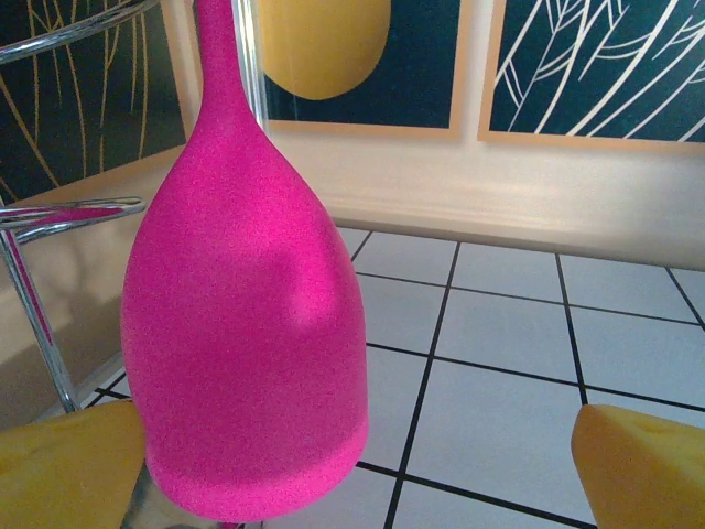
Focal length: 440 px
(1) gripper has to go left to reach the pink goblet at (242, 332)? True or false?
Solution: True
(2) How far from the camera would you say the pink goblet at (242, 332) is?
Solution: 11.1 cm
